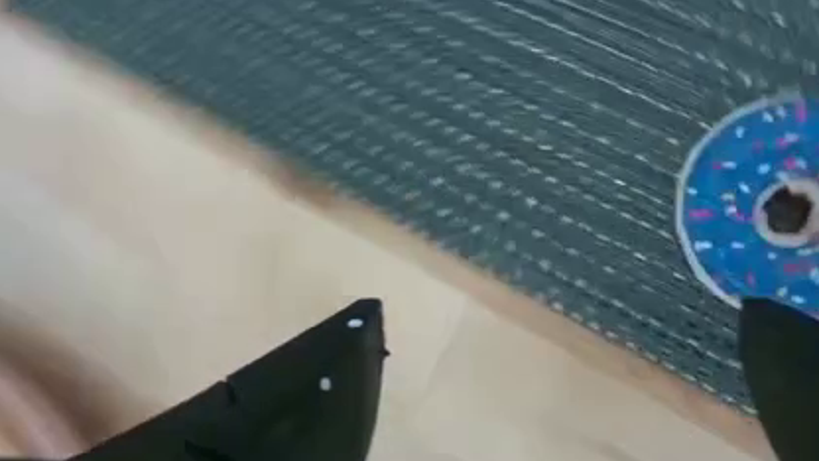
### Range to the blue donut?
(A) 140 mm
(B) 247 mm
A

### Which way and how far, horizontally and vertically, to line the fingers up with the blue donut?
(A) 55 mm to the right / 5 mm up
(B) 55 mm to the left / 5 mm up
A

